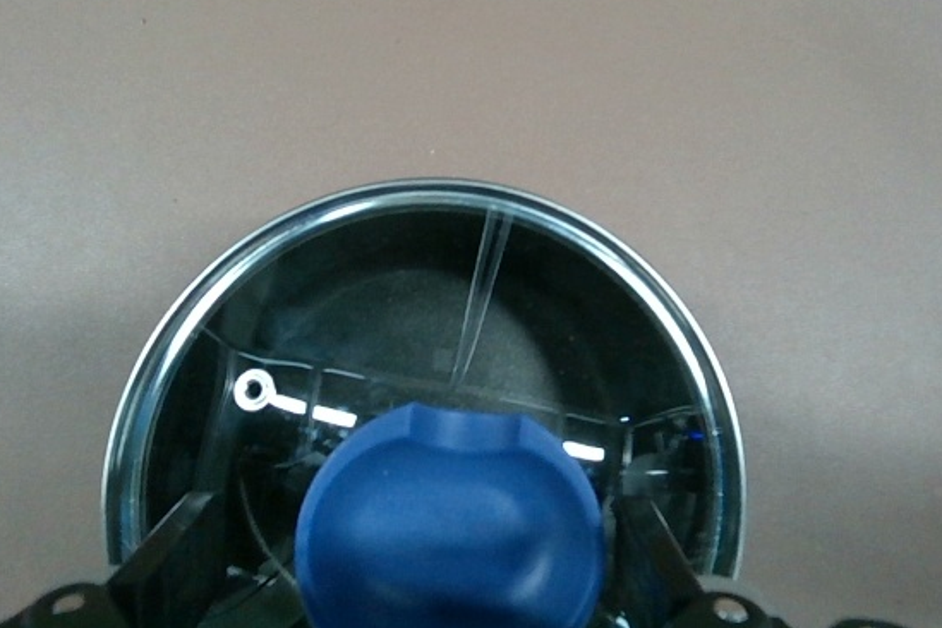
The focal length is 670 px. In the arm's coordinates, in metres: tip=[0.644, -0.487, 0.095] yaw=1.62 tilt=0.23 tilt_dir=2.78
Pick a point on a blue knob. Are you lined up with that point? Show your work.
Blue knob: at (450, 543)
Spot straight below the gripper: (421, 535)
Error right in the picture ≈ 0.004 m
Error up in the picture ≈ 0.008 m
Picture right, in the arm's axes = (cos(yaw), sin(yaw)) = (cos(1.62), sin(1.62)) = (-0.049, 0.999)
Picture up, in the arm's axes = (-sin(yaw), cos(yaw)) = (-0.999, -0.049)
Move = error right × picture right + error up × picture up = 0.004 × (-0.049, 0.999) + 0.008 × (-0.999, -0.049) = (-0.008, 0.004) m
Target = tip + move = (0.644, -0.487) + (-0.008, 0.004) = (0.636, -0.483) m
Distance to move = √((-0.008)² + 0.004²) = 0.009 m
Lined up (within 0.02 m)? 0.009 < 0.02, so yes
